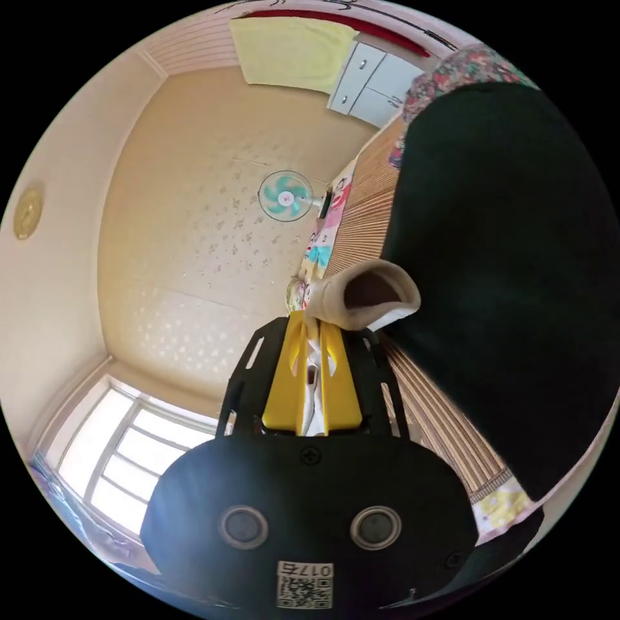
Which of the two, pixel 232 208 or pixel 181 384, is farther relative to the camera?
pixel 181 384

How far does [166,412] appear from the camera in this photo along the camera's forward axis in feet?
5.592

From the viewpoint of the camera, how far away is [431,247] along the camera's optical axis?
0.164 m

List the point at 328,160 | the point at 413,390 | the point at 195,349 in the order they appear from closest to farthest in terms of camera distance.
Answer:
the point at 413,390 → the point at 328,160 → the point at 195,349

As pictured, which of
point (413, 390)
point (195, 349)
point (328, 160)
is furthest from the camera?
point (195, 349)

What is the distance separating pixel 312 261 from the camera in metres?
1.192

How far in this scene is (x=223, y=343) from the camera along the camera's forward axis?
1.773m

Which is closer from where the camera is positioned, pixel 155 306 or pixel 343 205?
pixel 343 205

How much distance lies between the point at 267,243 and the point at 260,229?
0.135 m

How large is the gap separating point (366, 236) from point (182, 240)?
5.433ft

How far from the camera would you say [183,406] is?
69.42 inches

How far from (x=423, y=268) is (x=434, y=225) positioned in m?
0.053

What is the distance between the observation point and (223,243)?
55.32 inches

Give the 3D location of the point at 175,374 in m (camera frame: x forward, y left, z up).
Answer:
(1.867, 1.720, -0.740)

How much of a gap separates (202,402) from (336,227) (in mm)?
2420

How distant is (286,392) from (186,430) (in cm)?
262.4

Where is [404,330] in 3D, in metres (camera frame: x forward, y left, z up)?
(0.192, -0.109, -0.016)

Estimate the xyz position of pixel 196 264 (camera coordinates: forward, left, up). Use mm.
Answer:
(1438, 1051, 475)

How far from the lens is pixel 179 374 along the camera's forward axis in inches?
73.60

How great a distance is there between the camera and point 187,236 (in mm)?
1330

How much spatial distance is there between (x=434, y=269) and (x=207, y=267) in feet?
5.671

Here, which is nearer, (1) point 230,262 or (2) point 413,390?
(2) point 413,390

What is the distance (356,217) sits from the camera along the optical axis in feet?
1.844
